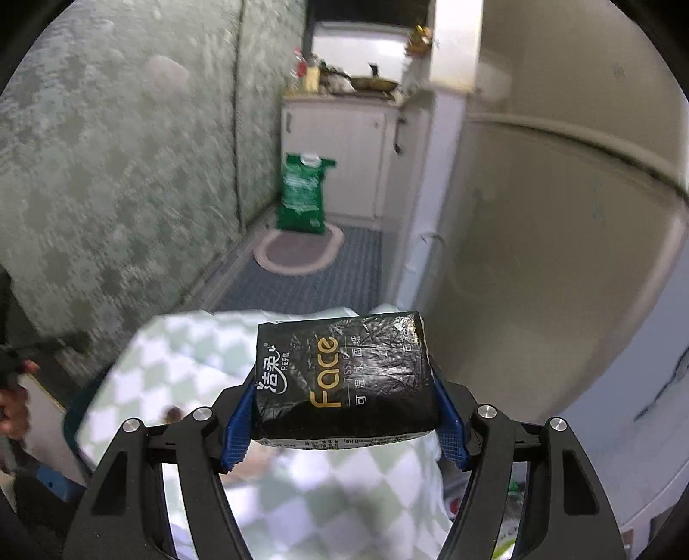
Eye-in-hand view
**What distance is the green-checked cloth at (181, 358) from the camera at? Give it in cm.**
21.9

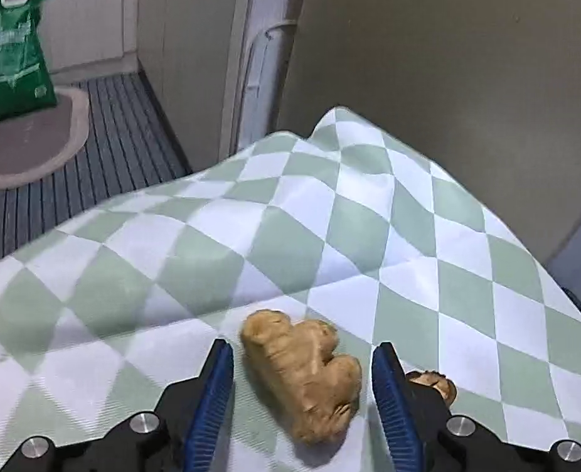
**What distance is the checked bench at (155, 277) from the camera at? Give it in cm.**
13.7

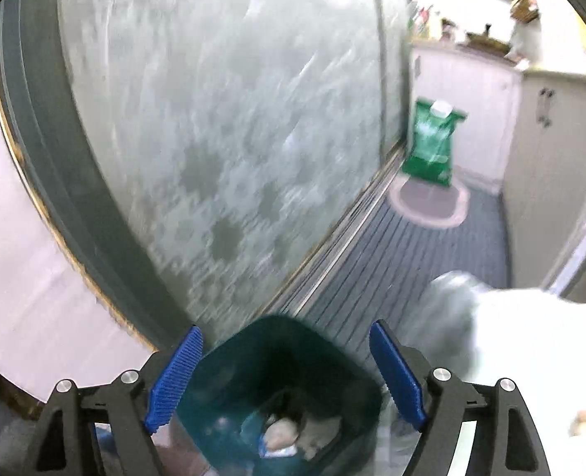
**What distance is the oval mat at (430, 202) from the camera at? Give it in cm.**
101.6

